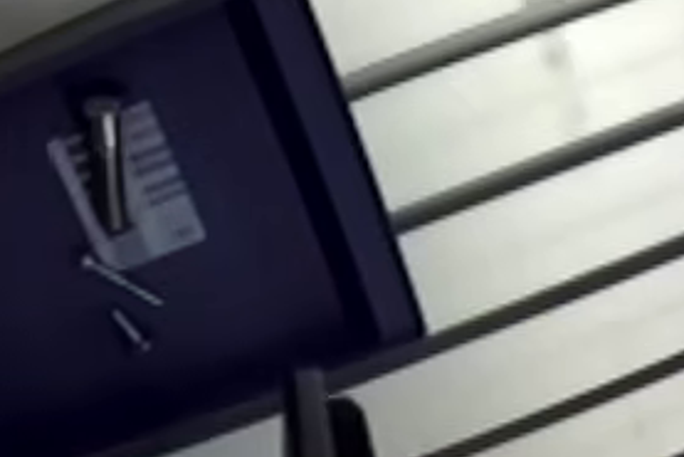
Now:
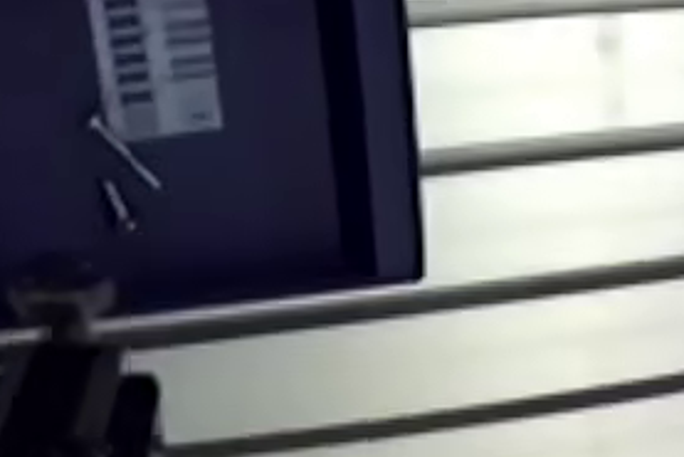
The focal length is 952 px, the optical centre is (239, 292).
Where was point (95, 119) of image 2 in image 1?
[87, 259]
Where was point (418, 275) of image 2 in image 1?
[420, 330]
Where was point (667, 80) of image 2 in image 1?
[623, 75]
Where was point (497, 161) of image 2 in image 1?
[476, 196]
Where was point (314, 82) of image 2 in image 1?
[281, 174]
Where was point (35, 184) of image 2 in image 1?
[51, 326]
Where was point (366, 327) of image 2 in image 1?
[391, 377]
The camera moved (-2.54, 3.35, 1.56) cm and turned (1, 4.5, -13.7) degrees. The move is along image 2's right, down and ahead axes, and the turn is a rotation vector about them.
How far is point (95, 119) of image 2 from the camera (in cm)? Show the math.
In image 1: (87, 259)
Lens distortion: small
With the camera's turn undone = (87, 259) rotated by (-1, -4.5, 13.7) degrees = (20, 231)
Shift in y = 231 − 119 = 112 px
Pixels from centre = 231 − 292 = -61 px
Depth = (focal length × move down − pixels from centre × move ahead) ÷ shift = (952 × 3.35 − (-61) × 1.56) ÷ 112 = (3189.2 − (-95.16)) ÷ 112 = 3284.36 ÷ 112 = 29.3 cm
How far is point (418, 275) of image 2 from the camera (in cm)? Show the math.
In image 1: (420, 330)
Lens distortion: small
With the camera's turn undone = (420, 330) rotated by (-1, -4.5, 13.7) degrees = (328, 379)
Shift in y = 379 − 275 = 104 px
Pixels from centre = 379 − 292 = 87 px
Depth = (focal length × move down − pixels from centre × move ahead) ÷ shift = (952 × 3.35 − 87 × 1.56) ÷ 104 = (3189.2 − 135.72) ÷ 104 = 3053.48 ÷ 104 = 29.4 cm
